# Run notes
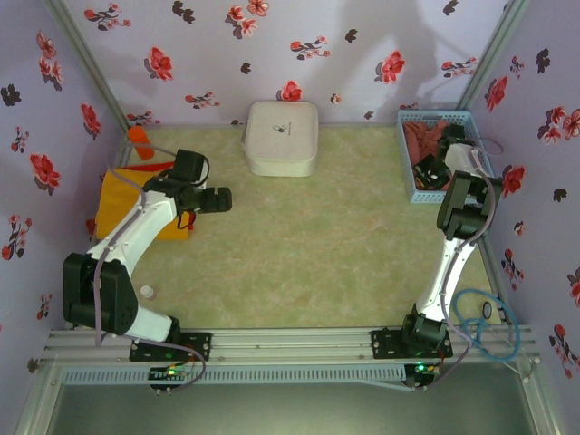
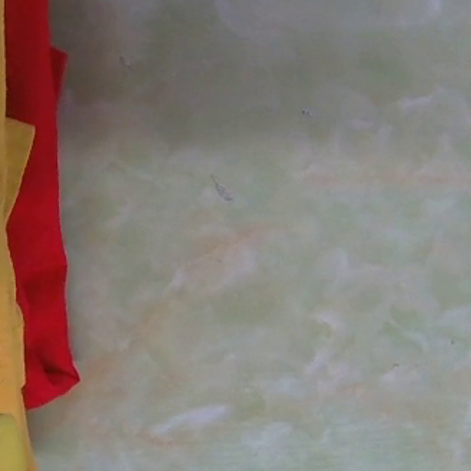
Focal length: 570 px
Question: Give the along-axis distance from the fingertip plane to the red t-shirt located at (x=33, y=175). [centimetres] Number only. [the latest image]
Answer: 9.2

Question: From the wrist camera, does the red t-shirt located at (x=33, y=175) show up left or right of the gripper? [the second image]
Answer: left

